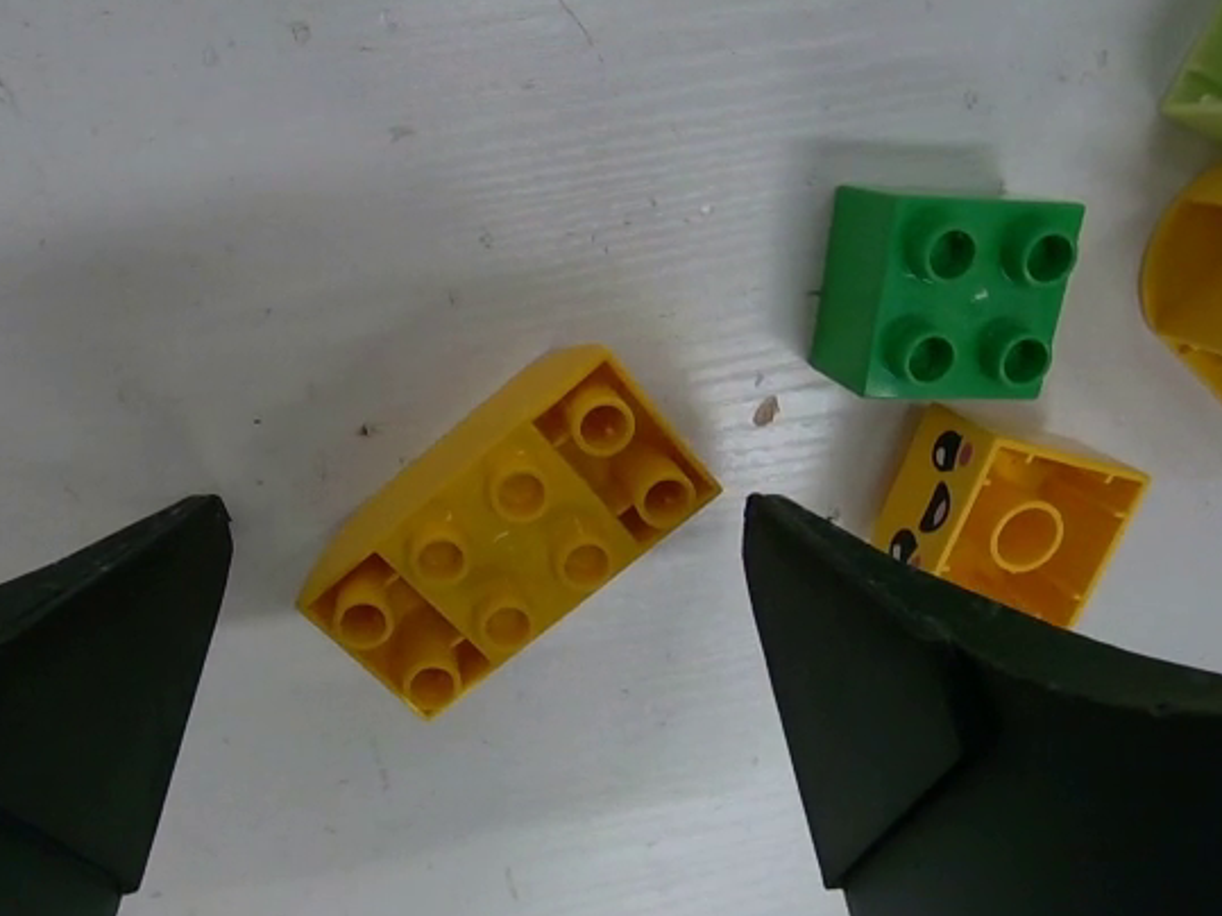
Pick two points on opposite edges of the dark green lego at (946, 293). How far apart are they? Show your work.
Real span ≈ 3.1 cm
Opposite edges: (939, 398), (953, 197)
Apparent span = √((953 - 939)² + (398 - 197)²) = 201 px
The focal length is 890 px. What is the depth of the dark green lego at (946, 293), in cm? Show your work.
Depth = focal length · real span / apparent span = 890 · 3.1 / 201 = 13.7 cm
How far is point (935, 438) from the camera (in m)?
0.153
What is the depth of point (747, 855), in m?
0.192
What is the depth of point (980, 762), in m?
0.076
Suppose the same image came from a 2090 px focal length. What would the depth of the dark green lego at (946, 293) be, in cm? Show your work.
Depth = focal length · real span / apparent span = 2090 · 3.1 / 201 = 32.2 cm
